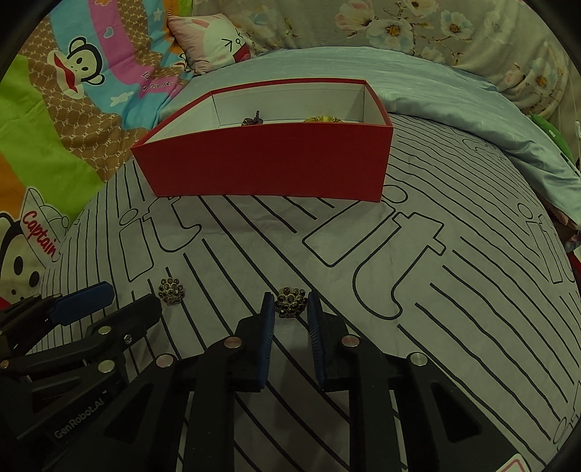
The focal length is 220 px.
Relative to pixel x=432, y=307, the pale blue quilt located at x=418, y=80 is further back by 267 mm.
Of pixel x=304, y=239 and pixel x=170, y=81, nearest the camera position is pixel x=304, y=239.
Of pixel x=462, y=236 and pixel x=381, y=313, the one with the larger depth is pixel x=462, y=236.
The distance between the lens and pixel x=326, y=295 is 129 mm.
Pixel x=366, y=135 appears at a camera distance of 126 mm.
